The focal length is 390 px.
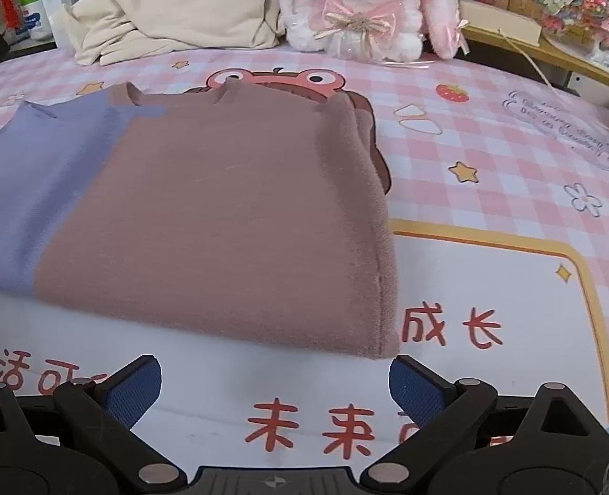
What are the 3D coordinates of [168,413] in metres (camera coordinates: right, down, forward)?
(-0.066, 0.081, 0.170)

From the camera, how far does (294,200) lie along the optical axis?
0.23 meters

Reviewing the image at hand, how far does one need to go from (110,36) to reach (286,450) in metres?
0.52

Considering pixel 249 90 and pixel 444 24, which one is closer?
pixel 249 90

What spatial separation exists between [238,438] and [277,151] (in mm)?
181

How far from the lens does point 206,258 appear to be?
0.657 feet

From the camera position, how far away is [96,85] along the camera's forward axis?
1.256 ft

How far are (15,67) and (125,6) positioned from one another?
243 millimetres

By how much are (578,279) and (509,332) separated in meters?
0.09

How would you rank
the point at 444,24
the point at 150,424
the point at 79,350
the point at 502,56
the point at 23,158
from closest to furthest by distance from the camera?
the point at 150,424
the point at 79,350
the point at 23,158
the point at 444,24
the point at 502,56

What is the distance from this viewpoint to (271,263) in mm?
197

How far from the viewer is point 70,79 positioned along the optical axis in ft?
1.31

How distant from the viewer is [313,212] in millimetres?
218

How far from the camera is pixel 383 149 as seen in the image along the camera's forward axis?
30.3cm

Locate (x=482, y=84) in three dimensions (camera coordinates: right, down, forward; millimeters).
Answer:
(211, -192, 398)

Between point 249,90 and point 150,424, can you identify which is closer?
point 150,424

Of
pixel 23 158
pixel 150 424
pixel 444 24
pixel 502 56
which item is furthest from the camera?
pixel 502 56

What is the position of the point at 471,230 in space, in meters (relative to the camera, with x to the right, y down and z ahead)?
(0.115, -0.013, 0.252)

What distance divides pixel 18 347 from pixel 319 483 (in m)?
0.22

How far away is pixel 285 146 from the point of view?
263mm

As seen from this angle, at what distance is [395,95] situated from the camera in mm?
361

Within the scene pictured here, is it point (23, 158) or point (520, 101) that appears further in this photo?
point (520, 101)

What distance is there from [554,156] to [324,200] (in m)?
0.26
